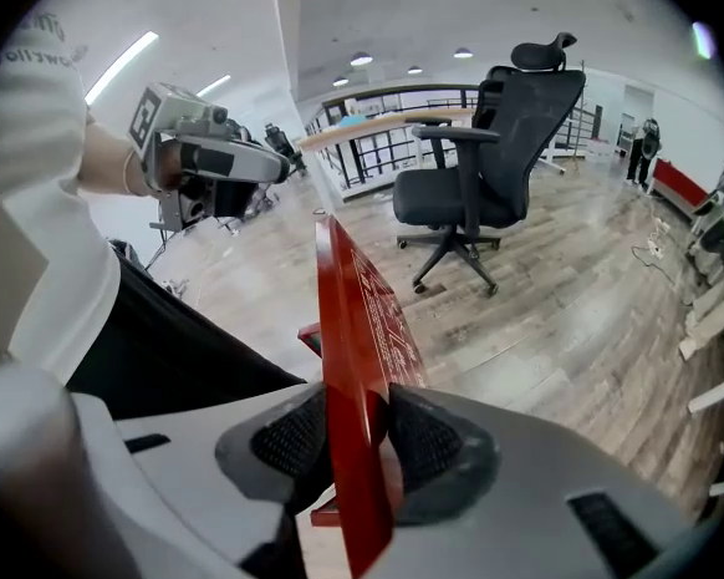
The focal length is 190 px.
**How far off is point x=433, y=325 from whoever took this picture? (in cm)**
84.7

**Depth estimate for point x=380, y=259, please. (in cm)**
122.3

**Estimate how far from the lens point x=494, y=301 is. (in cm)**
83.7

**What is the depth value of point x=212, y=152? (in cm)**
10.7

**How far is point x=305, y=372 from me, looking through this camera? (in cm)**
83.8

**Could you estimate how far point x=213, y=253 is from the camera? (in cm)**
212.6

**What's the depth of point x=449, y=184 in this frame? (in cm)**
74.6

